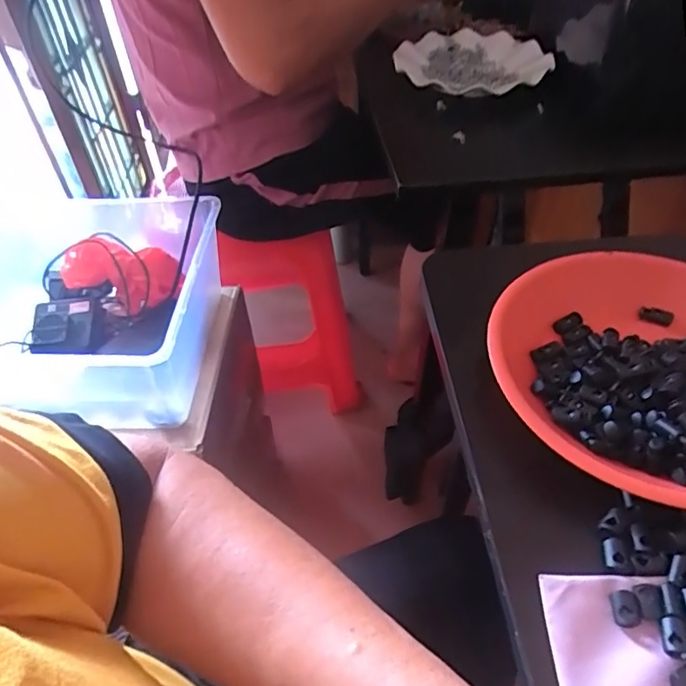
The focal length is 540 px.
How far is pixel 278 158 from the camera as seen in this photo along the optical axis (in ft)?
2.49

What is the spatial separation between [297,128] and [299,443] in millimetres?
594

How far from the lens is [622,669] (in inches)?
9.31

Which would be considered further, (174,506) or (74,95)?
(74,95)

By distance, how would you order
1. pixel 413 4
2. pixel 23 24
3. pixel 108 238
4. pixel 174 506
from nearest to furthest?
pixel 174 506
pixel 108 238
pixel 413 4
pixel 23 24

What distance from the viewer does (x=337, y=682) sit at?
0.21 meters

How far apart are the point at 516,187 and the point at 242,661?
1.554ft

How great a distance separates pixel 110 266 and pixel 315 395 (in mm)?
528

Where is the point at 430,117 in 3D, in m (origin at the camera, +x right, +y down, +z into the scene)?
(0.102, -0.263, 0.630)

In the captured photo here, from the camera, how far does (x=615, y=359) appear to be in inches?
13.15

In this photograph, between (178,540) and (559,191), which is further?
(559,191)

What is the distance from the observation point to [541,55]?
0.66 m

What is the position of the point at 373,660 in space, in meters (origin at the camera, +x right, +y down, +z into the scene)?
(0.012, 0.122, 0.208)

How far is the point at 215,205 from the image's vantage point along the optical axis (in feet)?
2.32

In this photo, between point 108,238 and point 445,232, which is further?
point 108,238

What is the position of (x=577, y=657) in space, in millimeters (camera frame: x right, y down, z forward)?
(104, 140, 240)

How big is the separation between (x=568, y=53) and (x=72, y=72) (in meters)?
1.01

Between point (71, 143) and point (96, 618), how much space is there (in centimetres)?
130.3

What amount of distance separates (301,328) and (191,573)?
1.19 meters

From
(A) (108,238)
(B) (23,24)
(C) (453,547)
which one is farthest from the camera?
(B) (23,24)

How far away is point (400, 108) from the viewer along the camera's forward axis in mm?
661

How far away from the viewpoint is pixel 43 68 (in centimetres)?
114.9

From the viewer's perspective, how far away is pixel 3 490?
0.648ft
